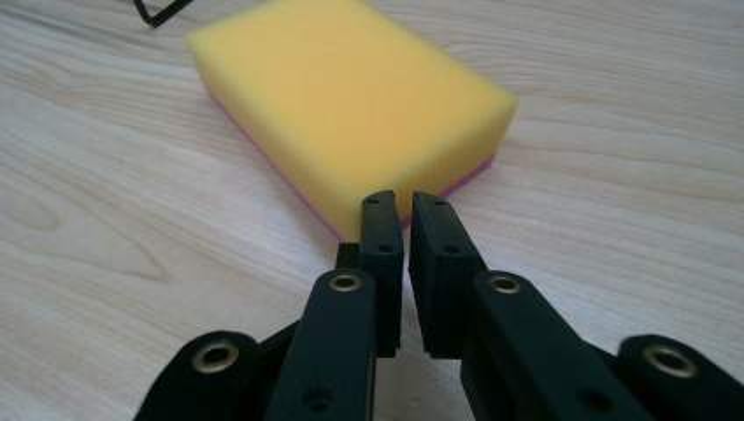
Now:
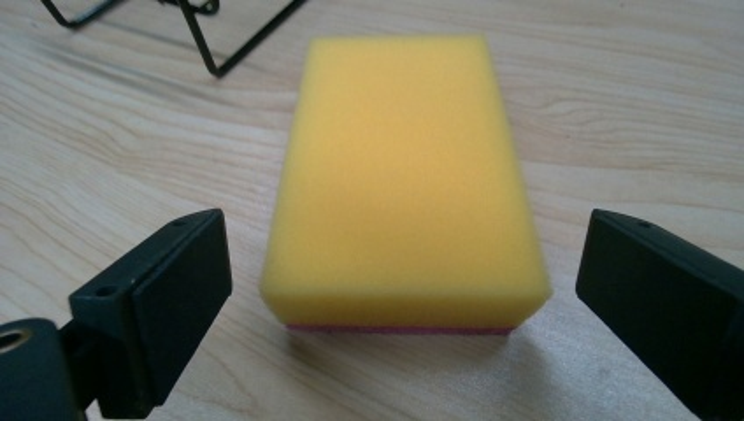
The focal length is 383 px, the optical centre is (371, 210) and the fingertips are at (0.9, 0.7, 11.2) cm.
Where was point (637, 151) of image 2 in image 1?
[515, 81]
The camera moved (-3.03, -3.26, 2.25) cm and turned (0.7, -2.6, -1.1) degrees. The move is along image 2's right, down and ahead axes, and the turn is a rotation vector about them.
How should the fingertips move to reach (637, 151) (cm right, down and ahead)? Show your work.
Match in image 1: (515, 81)
Lens distortion: small
With the camera's turn undone = (515, 81) rotated by (-0.7, 2.6, 1.1) degrees = (537, 87)
Disparity in x = 537 − 637 = -100 px
Pixels from centre = 537 − 371 = 166 px
Depth = (focal length × move right − pixels from centre × move ahead) / disparity = (383 × (-3.03) − 166 × 2.25) / (-100) = (-1160.49 − 373.5) / (-100) = -1533.99 / (-100) = 15.3 cm
Right of the camera ≈ 10.8 cm
Down from the camera ≈ -2.4 cm
Offset = (right, down, depth) − fingertips = (10.8, -2.4, 15.3) − (0.9, 0.7, 11.2) = (9.9, -3.1, 4.1) cm
Between the fingers? no
